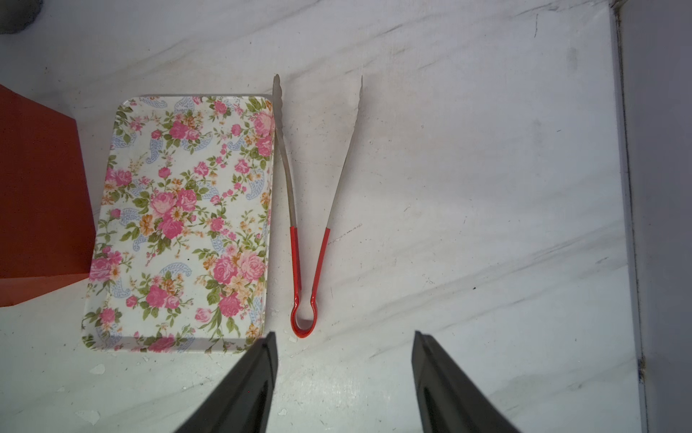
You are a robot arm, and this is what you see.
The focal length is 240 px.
The spot at (237, 408) is how far from the camera? The camera's distance to the spot at (237, 408) comes out to 69 mm.
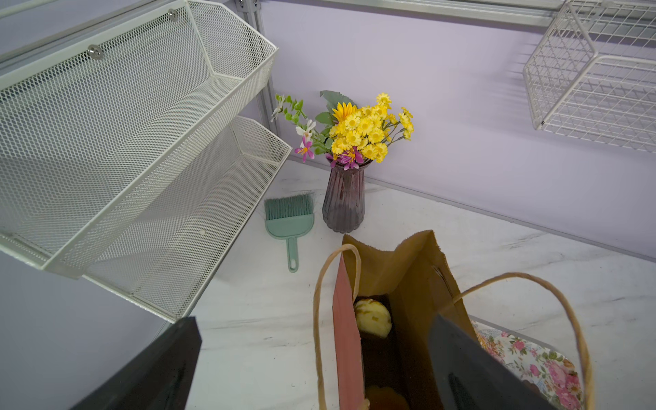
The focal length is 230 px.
The spot at (62, 379) is how far from the camera? The camera's distance to the spot at (62, 379) comes out to 328 mm.
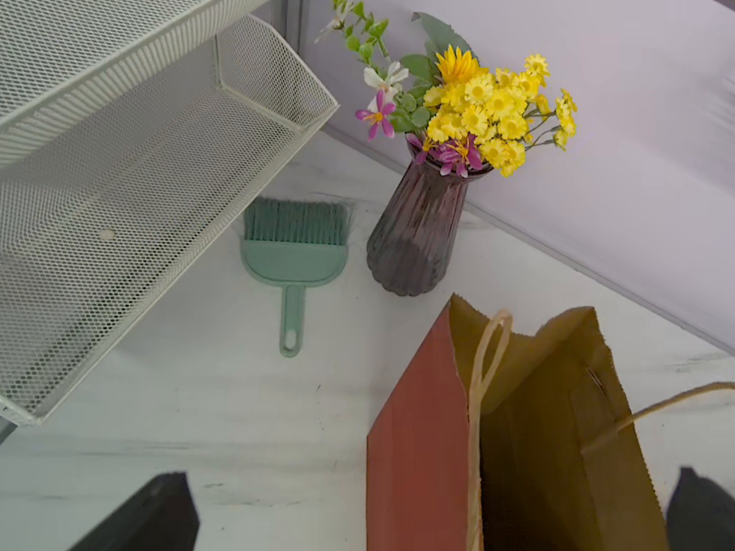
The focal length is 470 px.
The spot at (270, 131) is how far from the camera? The camera's distance to the spot at (270, 131) comes out to 512 mm.
